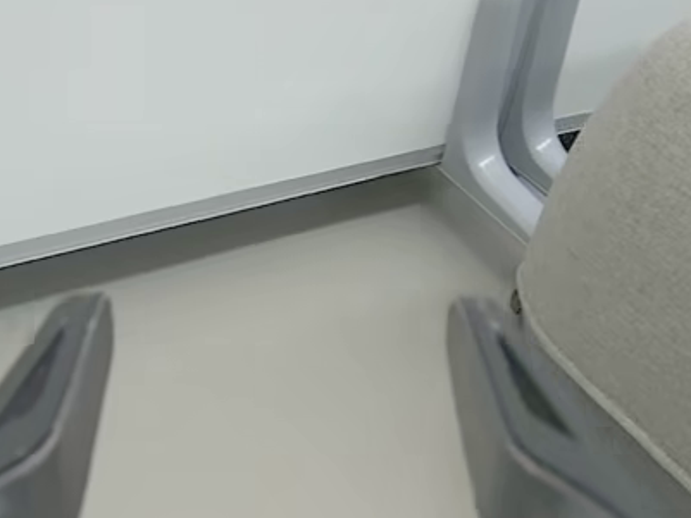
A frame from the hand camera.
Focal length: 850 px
How much depth separates the point at (128, 381) from the point at (181, 260)? Answer in a sentence.
=> My estimate is 4.3 inches.
How much depth separates the point at (280, 131) from the point at (397, 195)? Answer in a sentence.
=> My estimate is 6.6 inches.
For this image, determine the depth of the point at (505, 73). Tell me briefly.
=> Estimated at 29.0 inches.
Give me the range from the camera to the point at (133, 265). Answer in a sentence.
=> It's about 26.7 inches away.
If you measured straight from the point at (473, 54) to the point at (133, 265) with a ruler, what would you get? Tell me briefly.
=> Close to 12.8 inches.
